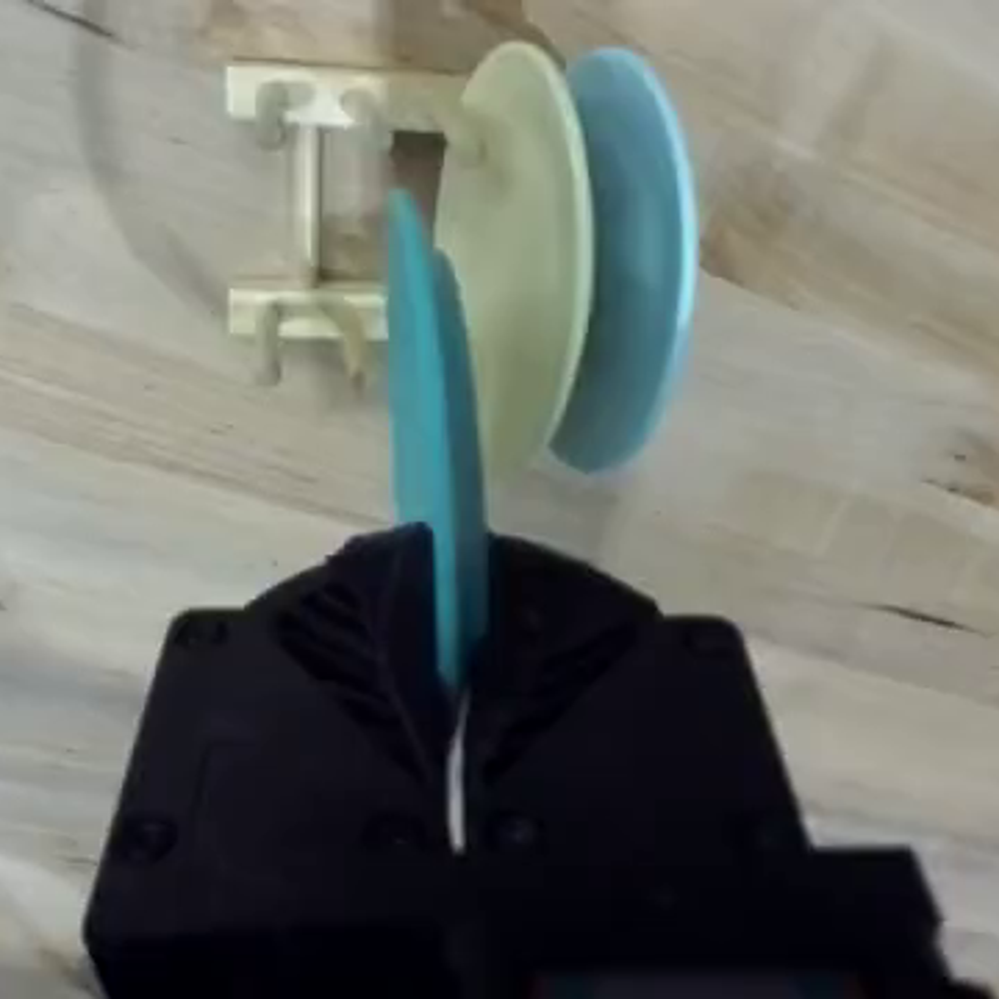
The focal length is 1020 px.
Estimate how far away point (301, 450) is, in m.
0.370
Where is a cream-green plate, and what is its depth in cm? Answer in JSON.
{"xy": [523, 237], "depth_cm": 25.7}
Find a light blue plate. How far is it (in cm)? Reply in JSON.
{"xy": [636, 251], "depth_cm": 25.0}
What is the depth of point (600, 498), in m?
0.397
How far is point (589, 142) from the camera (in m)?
0.271
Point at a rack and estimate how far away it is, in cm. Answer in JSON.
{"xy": [301, 215], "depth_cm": 32.4}
